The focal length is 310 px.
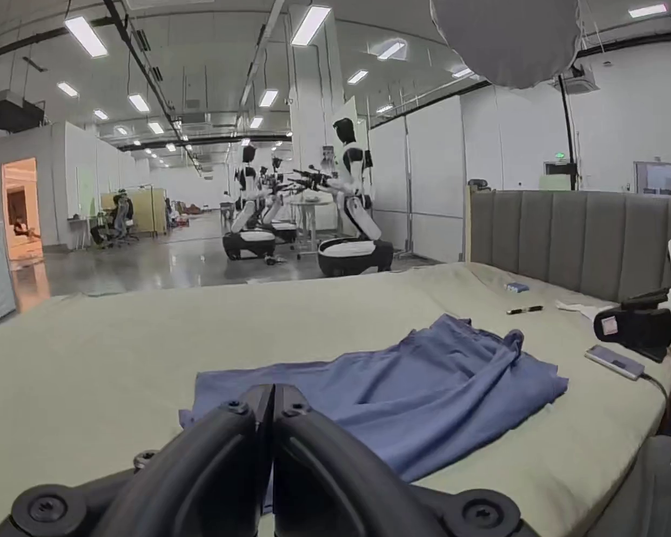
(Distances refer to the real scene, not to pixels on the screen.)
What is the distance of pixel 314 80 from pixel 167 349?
22.239ft

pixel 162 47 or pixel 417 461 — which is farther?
pixel 162 47

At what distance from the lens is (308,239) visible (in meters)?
5.42

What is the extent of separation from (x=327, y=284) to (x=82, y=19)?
4.37 m

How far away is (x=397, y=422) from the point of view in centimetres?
40.9

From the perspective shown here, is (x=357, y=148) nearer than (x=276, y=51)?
Yes

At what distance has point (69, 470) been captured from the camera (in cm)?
23.2

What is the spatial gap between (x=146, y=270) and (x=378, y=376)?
161.04 inches

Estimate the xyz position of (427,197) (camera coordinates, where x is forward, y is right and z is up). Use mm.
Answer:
(3476, 1092, 813)

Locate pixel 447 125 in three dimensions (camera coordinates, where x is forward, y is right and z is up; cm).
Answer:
(288.4, 122.2, 144.3)

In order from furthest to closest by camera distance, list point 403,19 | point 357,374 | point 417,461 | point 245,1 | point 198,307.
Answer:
point 403,19 > point 245,1 > point 198,307 > point 357,374 > point 417,461

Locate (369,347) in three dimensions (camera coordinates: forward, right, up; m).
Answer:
(0.659, 0.077, -0.171)

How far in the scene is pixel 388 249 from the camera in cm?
298.5

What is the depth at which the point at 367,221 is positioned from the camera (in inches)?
118.26

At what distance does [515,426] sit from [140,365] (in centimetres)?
68.8

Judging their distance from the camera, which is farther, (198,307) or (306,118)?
(306,118)

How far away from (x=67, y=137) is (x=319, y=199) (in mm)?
5983

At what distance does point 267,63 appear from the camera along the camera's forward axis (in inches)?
248.56

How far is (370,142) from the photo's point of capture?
4.50 m

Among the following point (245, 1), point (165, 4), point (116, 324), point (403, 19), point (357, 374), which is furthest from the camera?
point (403, 19)

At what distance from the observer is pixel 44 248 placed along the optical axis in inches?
188.06

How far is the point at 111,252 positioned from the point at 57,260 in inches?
47.24

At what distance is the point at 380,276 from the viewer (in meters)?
1.27
